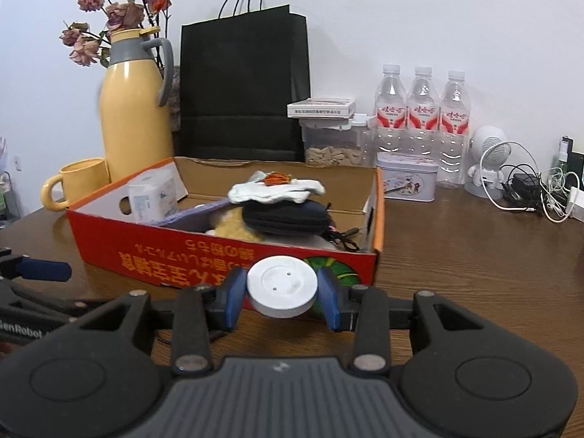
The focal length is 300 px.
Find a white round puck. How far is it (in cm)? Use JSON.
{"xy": [282, 284], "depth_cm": 12.7}
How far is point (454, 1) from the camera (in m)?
0.430
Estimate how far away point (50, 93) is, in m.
0.912
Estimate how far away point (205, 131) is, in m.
0.594
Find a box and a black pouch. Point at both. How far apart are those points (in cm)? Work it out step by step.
Box: pixel (153, 254), depth ≈ 25.6 cm
Black pouch: pixel (286, 217), depth ≈ 23.3 cm
Offset across the image ≈ 12.6 cm
Depth offset = 25.6 - 23.3 = 2.3 cm
Distance = √(offset across the image² + depth offset²) = √(12.6² + 2.3²) = 12.8 cm
